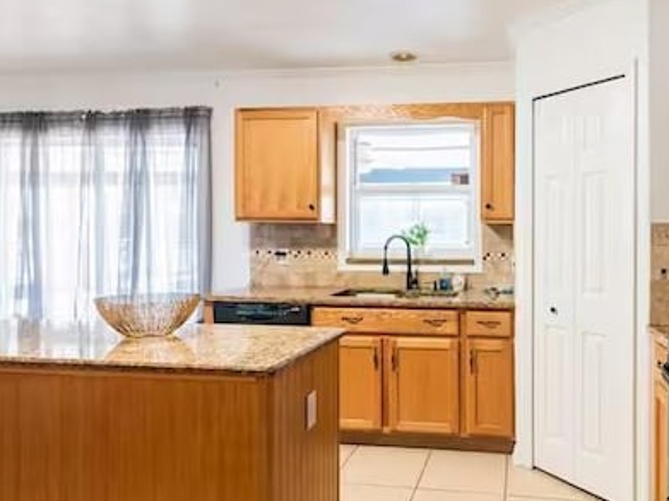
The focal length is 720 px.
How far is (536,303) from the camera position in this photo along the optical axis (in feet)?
12.4

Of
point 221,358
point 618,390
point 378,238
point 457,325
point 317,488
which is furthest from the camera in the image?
point 378,238

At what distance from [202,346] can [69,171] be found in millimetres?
3383

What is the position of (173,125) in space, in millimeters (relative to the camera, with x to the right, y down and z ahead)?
(-1119, -869, 5089)

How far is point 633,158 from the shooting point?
318 centimetres

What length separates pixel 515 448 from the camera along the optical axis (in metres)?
3.97

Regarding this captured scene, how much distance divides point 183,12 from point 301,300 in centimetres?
172

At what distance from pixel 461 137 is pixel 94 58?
2467mm

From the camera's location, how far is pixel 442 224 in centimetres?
492

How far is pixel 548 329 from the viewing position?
12.2 ft

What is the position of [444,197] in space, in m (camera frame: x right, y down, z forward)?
(0.75, -0.36, 4.92)

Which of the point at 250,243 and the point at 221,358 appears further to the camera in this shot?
the point at 250,243

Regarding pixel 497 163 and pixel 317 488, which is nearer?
pixel 317 488

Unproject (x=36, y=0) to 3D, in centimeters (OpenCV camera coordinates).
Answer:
(-145, -122, 359)

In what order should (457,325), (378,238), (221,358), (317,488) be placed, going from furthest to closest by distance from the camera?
1. (378,238)
2. (457,325)
3. (317,488)
4. (221,358)

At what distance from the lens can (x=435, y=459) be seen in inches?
161

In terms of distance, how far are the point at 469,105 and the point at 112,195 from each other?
2.55 m

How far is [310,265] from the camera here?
505 cm

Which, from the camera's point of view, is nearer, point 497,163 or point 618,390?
point 618,390

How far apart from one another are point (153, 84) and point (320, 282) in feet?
6.07

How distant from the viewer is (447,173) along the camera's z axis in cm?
492

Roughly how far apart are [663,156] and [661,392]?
1.00 metres

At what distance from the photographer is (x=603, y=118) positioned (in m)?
3.36
